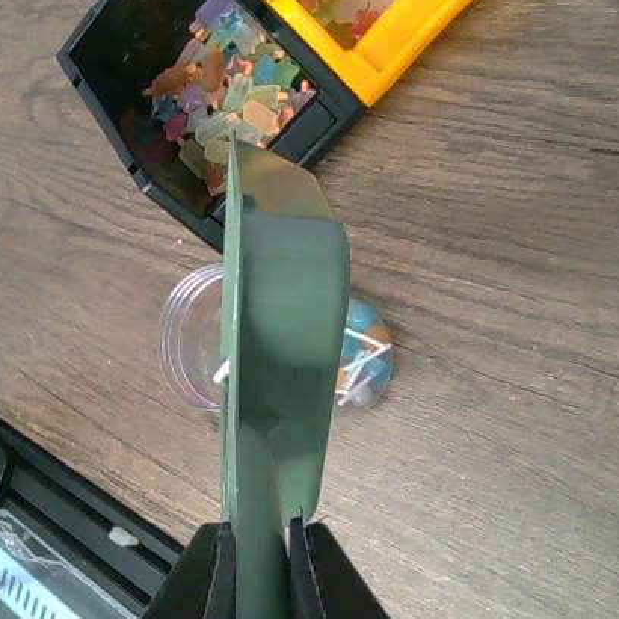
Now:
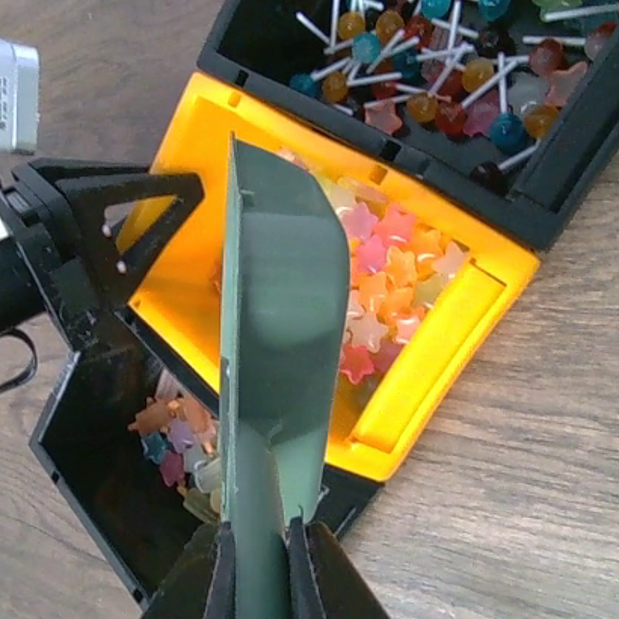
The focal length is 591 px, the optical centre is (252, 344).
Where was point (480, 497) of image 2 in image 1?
[441, 149]
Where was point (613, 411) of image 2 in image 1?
[568, 74]
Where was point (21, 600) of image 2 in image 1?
out of view
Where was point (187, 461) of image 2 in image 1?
[191, 121]
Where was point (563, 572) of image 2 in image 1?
[491, 204]
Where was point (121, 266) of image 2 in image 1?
out of view
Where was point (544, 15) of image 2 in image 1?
out of view
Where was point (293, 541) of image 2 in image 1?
on the gripper
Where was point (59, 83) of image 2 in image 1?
out of view
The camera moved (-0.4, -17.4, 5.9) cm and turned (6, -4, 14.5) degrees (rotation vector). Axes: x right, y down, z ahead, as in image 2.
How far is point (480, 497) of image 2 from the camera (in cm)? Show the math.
Same point in image 1: (441, 149)
Lens distortion: small
With the camera's turn undone = (441, 149) rotated by (-6, 4, -14.5) degrees = (433, 166)
Parallax in y = 166 - 497 = -331 px
Pixels from centre = 166 - 344 = -178 px
Depth = (focal length · move down - pixels from centre · move ahead) / parallax = (591 · (-17.4) - (-178) · 5.9) / (-331) = (-10283.4 - (-1050.2)) / (-331) = -9233.2 / (-331) = 27.9 cm
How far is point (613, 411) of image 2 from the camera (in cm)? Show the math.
Same point in image 1: (568, 74)
Lens distortion: small
With the camera's turn undone = (568, 74) rotated by (-6, 4, -14.5) degrees = (535, 64)
Parallax in y = 64 - 411 = -347 px
Pixels from centre = 64 - 344 = -280 px
Depth = (focal length · move down - pixels from centre · move ahead) / parallax = (591 · (-17.4) - (-280) · 5.9) / (-347) = (-10283.4 - (-1652)) / (-347) = -8631.4 / (-347) = 24.9 cm
